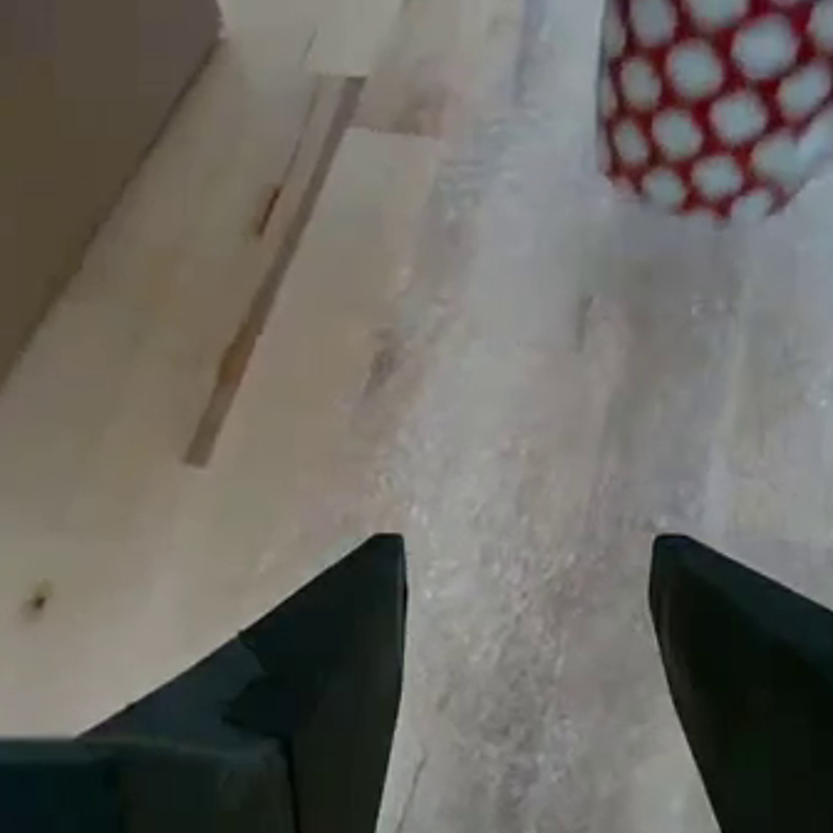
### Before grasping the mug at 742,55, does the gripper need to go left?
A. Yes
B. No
B.

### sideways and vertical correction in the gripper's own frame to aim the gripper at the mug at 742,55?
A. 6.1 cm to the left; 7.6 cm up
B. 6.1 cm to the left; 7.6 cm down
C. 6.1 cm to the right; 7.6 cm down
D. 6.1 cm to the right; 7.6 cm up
D.

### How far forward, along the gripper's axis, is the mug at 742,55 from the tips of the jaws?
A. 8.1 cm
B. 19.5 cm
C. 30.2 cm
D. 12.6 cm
D.

